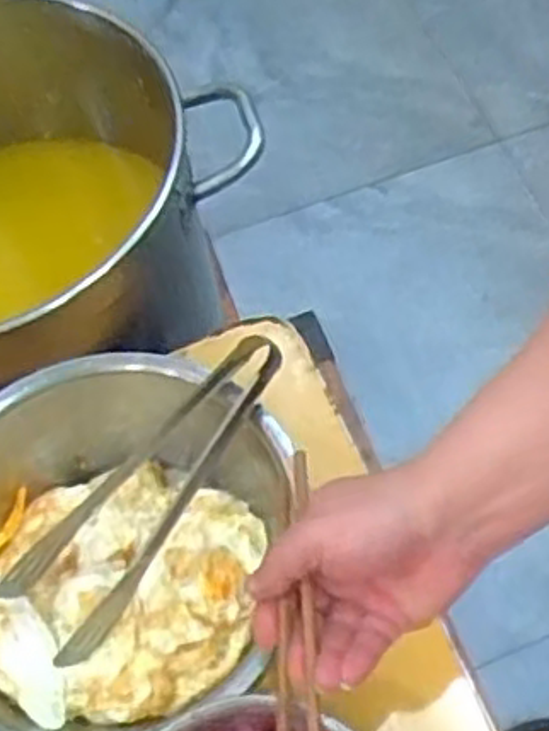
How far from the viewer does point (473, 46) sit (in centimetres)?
182.2

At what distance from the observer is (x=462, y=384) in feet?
5.109

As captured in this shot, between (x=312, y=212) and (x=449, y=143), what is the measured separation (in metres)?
0.289

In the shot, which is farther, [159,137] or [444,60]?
[444,60]

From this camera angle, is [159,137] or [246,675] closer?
[246,675]

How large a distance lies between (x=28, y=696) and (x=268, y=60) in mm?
1438

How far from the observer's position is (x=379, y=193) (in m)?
1.666

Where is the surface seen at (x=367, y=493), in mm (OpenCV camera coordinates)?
(48, 66, 505)

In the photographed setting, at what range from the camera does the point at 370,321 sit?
61.61 inches

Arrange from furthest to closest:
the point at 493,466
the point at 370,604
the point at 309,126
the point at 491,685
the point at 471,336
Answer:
the point at 309,126 > the point at 471,336 > the point at 491,685 > the point at 370,604 > the point at 493,466

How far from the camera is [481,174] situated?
1.671 m

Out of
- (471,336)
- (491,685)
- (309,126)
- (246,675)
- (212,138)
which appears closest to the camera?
(246,675)

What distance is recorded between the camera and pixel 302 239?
5.262ft

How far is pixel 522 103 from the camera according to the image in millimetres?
1752

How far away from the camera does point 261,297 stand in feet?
5.175

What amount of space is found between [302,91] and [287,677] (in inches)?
56.20

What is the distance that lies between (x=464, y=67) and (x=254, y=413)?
135.5cm

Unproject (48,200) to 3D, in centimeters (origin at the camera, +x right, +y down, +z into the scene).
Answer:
(-22.5, -16.6, 100.5)

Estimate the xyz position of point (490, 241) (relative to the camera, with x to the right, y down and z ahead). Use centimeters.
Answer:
(35.5, -20.5, 159.5)

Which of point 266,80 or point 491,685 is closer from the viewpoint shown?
point 491,685

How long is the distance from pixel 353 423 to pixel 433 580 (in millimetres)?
245

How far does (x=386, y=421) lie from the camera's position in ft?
5.084

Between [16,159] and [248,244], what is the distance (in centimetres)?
65.9
